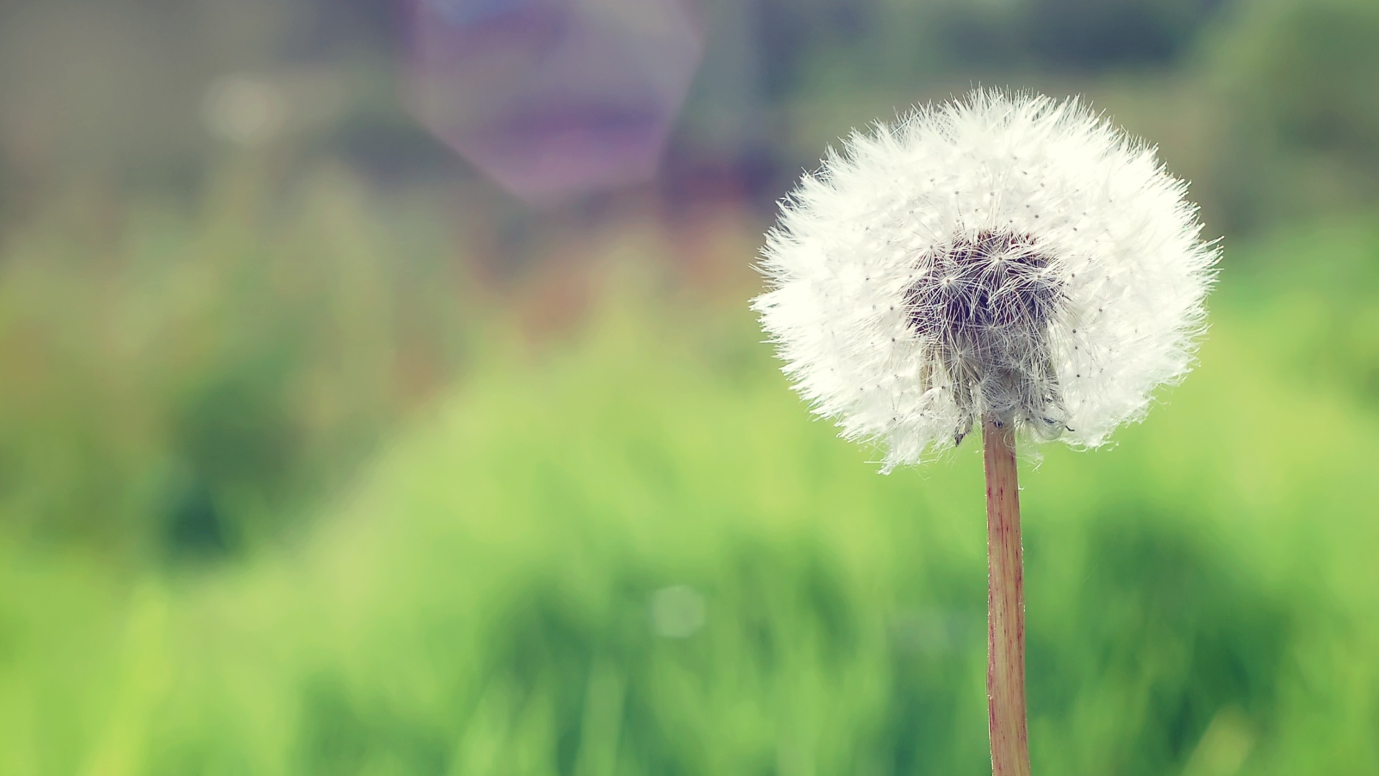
Input: Depth estimate for the dark center of seed head at pixel (992, 326), please. Report lengths in centimetres.
Output: 9.4
Input: Determine the distance from the dark center of seed head at pixel (992, 326) to the white dandelion puff at pixel (985, 276). Report lengths in centimetres.
Output: 0.5
Input: what is distance of the spot at pixel (830, 289) to the camera
Report lengths in centimetres.
Output: 10.3
Input: The white dandelion puff at pixel (985, 276) — depth (centimetres)?
Output: 9.5
Input: For this image, determine the depth of the spot at pixel (1010, 180). Report lengths in centimetres.
Output: 9.7
Input: What's the depth to the spot at pixel (831, 325) (centimetres)?
Output: 10.2
